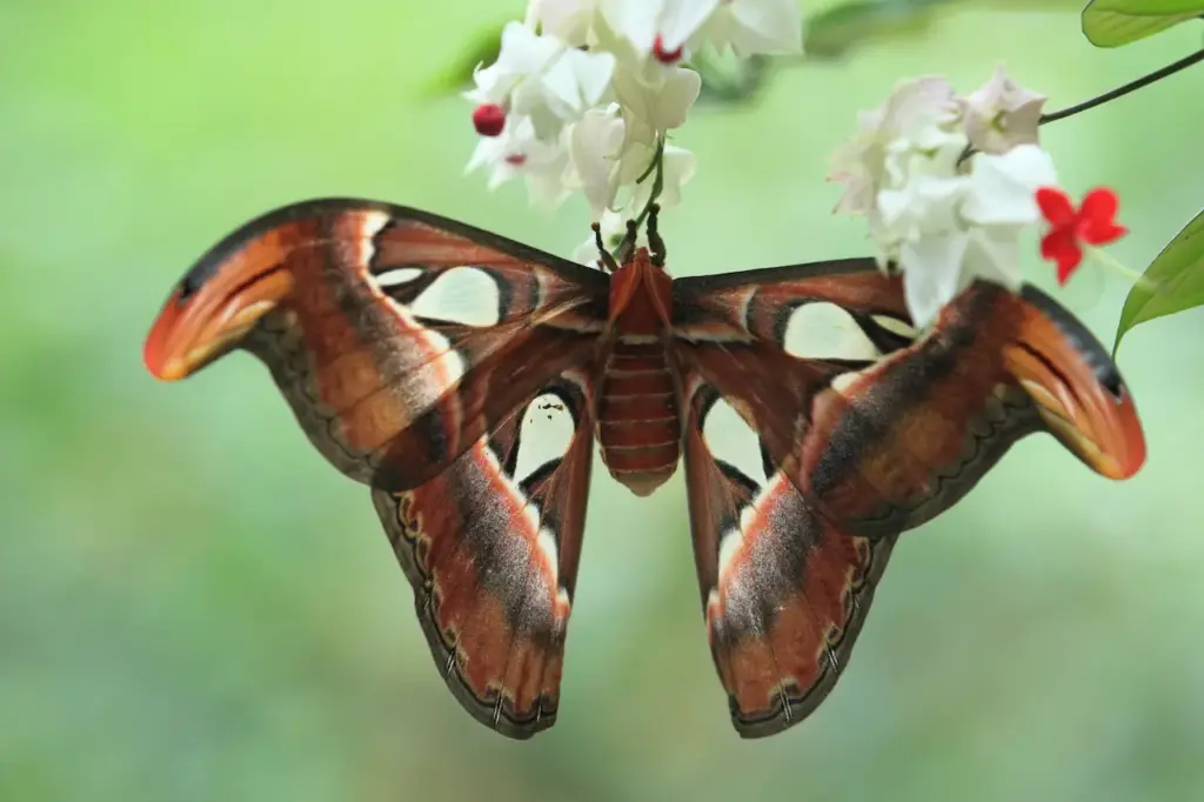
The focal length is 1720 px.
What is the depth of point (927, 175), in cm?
37.8
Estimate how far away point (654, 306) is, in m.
0.43
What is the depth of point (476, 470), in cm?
48.0
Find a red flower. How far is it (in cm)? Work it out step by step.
Pixel: (1076, 226)
Opposite edges: (1045, 258), (1111, 191)
Apparent size = √((1111 - 1045)² + (258 - 191)²) = 94 px
True size ≈ 2.0 cm
Distance = focal length · true size / apparent size = 1720 · 2.0 / 94 = 36.6 cm
